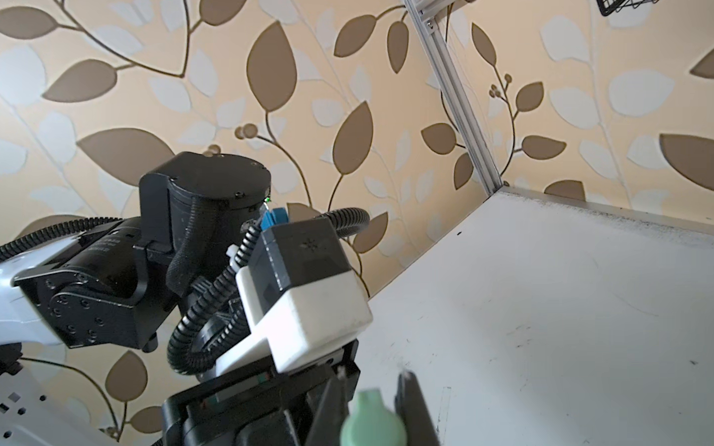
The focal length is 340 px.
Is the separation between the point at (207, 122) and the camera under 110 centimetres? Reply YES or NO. YES
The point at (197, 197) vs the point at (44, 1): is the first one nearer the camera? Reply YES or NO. YES
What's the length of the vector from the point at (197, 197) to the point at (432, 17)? around 65.3 centimetres
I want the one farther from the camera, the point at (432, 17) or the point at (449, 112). the point at (449, 112)
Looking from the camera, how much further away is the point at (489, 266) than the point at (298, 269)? around 48.5 centimetres
